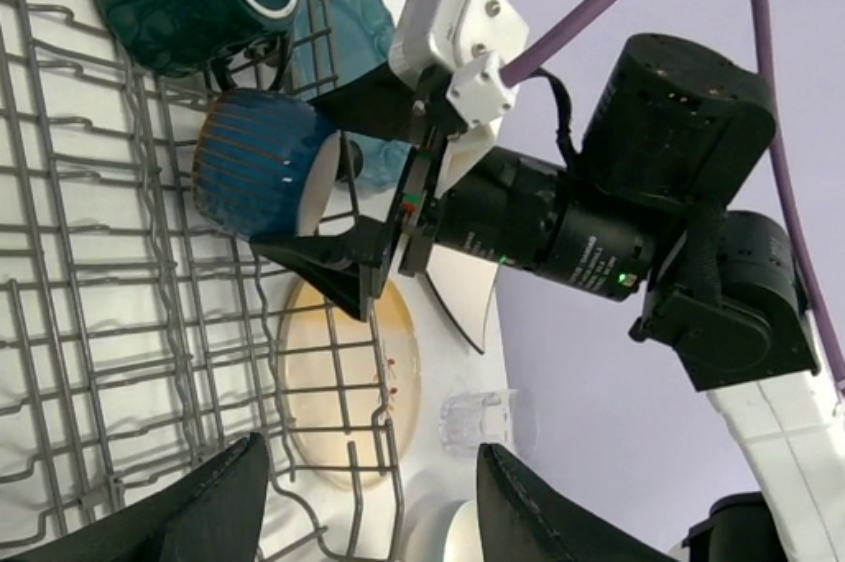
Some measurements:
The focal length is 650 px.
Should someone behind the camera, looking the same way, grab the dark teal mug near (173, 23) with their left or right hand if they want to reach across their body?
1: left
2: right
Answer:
2
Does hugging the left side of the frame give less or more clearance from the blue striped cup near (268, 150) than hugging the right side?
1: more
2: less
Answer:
2
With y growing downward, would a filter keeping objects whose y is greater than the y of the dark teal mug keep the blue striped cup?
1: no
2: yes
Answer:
2
